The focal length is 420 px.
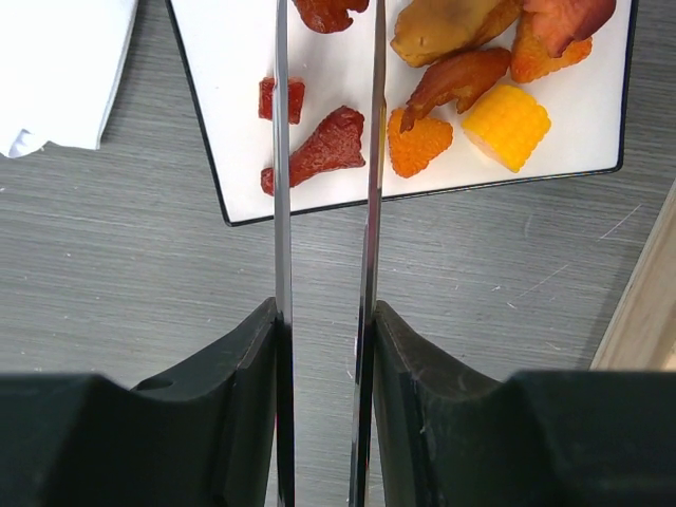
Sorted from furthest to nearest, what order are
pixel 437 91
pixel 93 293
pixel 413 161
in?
pixel 93 293, pixel 413 161, pixel 437 91

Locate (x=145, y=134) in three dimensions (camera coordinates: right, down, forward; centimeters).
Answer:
(-10.9, -7.2, 23.9)

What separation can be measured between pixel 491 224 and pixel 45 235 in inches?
11.31

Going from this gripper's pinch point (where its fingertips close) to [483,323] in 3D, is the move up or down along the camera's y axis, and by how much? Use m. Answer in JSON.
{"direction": "down", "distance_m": 0.027}

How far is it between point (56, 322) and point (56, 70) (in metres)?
0.180

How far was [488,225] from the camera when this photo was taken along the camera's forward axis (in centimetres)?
25.4

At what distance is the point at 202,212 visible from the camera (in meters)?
0.259

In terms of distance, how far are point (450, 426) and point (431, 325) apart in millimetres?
244

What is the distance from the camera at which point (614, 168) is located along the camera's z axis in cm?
21.0

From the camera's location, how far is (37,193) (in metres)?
0.259

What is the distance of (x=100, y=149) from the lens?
24.4 centimetres

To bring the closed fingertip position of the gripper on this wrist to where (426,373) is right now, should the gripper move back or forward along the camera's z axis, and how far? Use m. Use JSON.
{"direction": "back", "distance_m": 0.068}

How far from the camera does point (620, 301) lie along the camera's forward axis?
272 mm

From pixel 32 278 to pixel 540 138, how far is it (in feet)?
1.077

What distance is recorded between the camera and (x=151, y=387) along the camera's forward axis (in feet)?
0.237

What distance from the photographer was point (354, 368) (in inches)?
12.08

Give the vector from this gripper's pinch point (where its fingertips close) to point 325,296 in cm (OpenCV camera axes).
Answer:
(-0.2, 0.8, 13.2)

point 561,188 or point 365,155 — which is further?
point 561,188

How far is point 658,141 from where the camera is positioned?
0.747 feet

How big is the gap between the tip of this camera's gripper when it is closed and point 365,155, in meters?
0.104

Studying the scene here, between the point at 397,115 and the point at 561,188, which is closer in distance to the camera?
the point at 397,115

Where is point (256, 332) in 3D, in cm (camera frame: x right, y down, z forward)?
(-2.0, 1.9, 10.9)

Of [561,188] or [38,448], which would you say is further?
[561,188]

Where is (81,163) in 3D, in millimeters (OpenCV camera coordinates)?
(-151, -58, 249)

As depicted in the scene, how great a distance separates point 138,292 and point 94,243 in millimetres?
43

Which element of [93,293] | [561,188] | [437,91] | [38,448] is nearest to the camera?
[38,448]

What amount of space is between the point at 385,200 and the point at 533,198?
91mm
